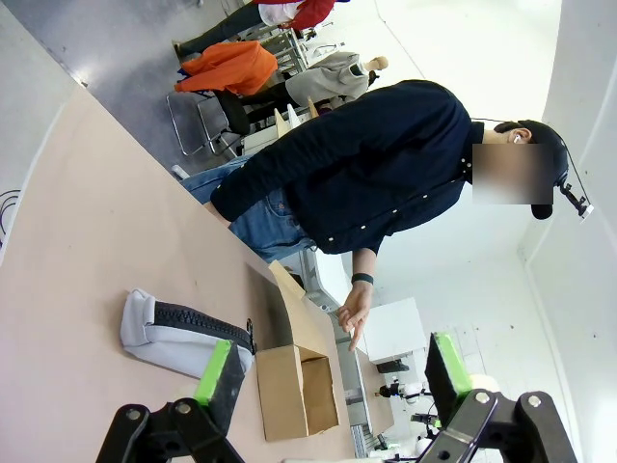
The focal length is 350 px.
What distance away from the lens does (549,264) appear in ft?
8.752

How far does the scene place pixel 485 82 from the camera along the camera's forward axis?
241.8cm

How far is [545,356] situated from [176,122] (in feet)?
12.675

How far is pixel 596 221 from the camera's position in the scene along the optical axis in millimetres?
1816

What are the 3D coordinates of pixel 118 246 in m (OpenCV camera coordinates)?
(-0.243, 0.012, 0.399)

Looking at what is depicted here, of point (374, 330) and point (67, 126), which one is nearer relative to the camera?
point (67, 126)

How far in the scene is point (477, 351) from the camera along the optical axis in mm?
3071

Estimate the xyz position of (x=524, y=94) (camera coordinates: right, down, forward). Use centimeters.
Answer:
(185.3, -122.7, 242.4)

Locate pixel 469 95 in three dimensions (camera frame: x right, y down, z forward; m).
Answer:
(1.334, -1.177, 2.546)

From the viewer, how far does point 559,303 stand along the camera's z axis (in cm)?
259.8

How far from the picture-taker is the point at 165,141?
2020 mm

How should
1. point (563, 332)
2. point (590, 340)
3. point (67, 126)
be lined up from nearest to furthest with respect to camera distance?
point (67, 126), point (590, 340), point (563, 332)

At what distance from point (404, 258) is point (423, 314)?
2.187ft

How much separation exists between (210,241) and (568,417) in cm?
369.8

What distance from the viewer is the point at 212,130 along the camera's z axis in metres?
2.680

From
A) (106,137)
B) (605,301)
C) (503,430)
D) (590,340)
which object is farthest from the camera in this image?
(590,340)

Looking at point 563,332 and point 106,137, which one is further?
point 563,332

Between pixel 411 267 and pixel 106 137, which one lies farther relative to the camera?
pixel 411 267

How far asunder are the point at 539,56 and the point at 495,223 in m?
1.545

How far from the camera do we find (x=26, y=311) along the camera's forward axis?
24.4 cm

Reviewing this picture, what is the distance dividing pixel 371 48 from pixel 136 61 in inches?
69.55

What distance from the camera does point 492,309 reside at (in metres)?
3.191

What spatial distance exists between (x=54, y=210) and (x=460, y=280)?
3678 mm
